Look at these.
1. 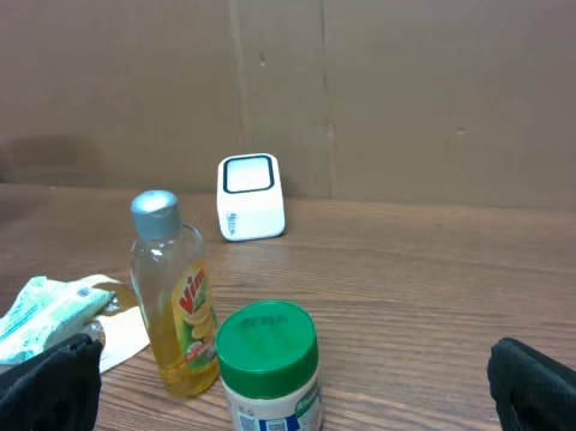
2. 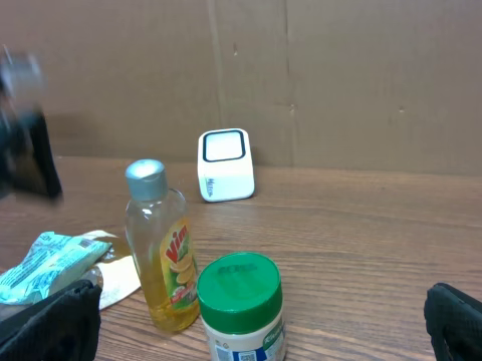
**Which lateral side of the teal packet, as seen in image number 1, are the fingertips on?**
right

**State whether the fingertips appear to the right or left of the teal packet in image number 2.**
right

